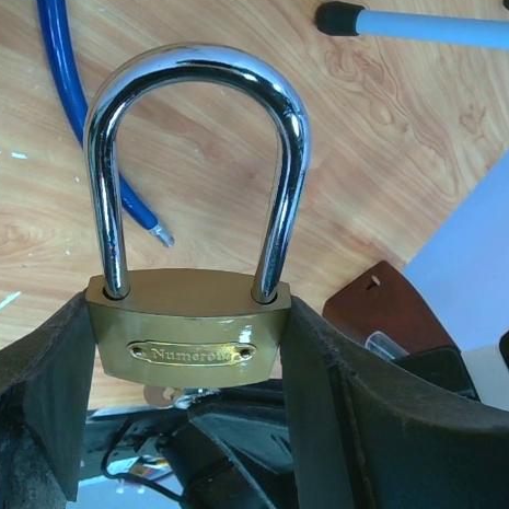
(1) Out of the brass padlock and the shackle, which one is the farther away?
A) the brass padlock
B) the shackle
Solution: A) the brass padlock
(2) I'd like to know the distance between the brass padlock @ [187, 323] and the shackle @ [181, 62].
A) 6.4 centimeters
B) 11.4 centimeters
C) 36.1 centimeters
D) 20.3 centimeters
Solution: A) 6.4 centimeters
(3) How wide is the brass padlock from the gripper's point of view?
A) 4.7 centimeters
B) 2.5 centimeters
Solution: A) 4.7 centimeters
